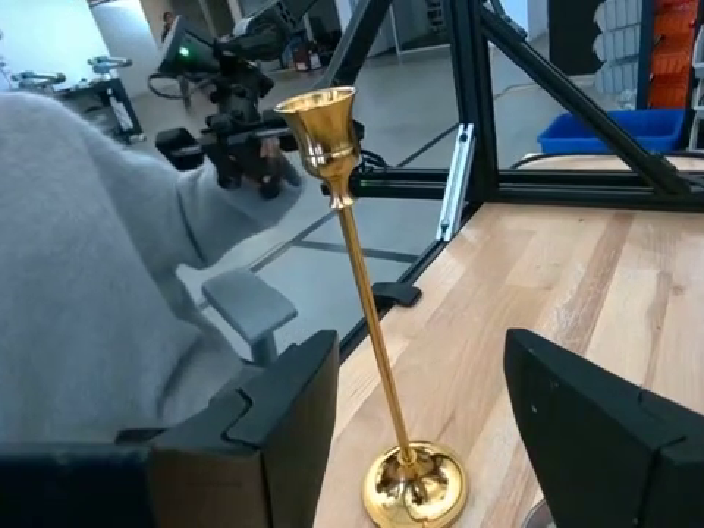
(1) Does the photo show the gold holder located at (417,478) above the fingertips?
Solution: no
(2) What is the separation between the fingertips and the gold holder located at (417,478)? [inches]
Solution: about 8.4 in
